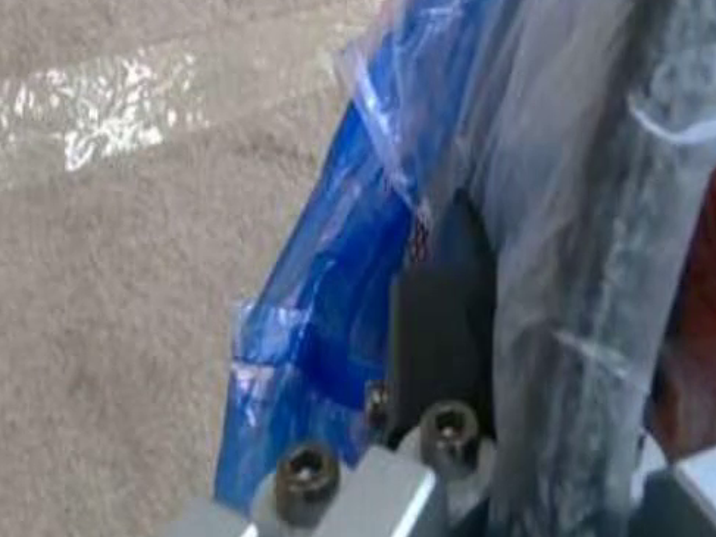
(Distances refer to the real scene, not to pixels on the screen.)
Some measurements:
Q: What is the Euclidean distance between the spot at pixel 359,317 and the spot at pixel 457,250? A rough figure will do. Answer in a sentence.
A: It comes to 3 centimeters.
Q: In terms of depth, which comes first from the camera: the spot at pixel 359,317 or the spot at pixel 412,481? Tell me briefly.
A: Closer: the spot at pixel 412,481
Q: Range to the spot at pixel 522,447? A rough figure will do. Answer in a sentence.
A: I'd estimate 8 centimeters.
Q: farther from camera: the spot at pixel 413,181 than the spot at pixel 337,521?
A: yes
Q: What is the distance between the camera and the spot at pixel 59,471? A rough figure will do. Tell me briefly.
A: 38 centimeters from the camera.
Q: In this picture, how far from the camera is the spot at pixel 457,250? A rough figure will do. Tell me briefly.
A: Close to 13 centimeters.
